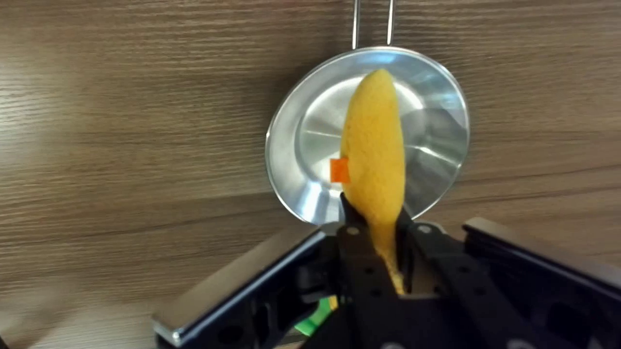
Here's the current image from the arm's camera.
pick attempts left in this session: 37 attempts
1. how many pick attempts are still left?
there are 37 attempts left.
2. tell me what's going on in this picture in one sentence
a black gripper is holding a yellow banana-shaped thing over a shiny metal pan on a brown wood-grain surface.
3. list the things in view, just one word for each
gripper, banana, pan, table
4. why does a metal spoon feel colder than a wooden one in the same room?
metal conducts heat away from your hand faster than wood does.
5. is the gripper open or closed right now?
closed on a yellow object
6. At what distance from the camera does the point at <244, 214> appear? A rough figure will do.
I'd estimate 291 mm.
